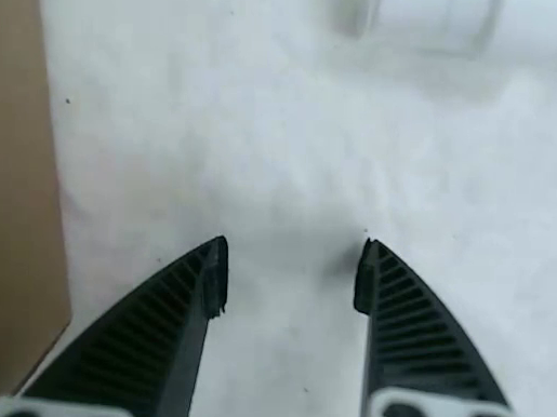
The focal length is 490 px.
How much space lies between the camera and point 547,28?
0.096m

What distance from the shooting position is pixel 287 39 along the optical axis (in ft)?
0.374

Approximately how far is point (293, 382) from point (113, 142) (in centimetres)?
7.8

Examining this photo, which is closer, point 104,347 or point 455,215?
point 104,347

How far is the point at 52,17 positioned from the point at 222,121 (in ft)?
0.147

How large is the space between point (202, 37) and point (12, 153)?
4.9cm

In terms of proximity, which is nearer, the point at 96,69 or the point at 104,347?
the point at 104,347

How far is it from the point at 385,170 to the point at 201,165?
45 millimetres

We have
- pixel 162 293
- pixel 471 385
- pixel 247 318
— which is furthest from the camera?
pixel 247 318

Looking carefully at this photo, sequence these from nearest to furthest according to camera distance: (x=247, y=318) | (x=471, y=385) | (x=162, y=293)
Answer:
(x=471, y=385) → (x=162, y=293) → (x=247, y=318)

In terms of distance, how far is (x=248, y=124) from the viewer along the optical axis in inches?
4.63

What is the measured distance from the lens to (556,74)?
11.8cm

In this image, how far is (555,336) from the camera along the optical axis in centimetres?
13.2

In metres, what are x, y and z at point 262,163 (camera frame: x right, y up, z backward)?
(-0.004, 0.011, -0.120)

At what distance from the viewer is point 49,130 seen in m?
0.111

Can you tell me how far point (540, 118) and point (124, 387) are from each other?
110mm

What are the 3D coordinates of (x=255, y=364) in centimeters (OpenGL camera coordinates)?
(-0.6, -4.2, -13.0)

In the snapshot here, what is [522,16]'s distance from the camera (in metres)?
0.096

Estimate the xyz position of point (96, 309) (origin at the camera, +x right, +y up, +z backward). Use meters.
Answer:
(-0.047, -0.026, -0.125)

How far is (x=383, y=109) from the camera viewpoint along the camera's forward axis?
11.8cm

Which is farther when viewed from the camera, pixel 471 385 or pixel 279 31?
pixel 279 31

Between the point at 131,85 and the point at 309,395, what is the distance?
0.092 meters

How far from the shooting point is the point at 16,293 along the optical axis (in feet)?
0.295
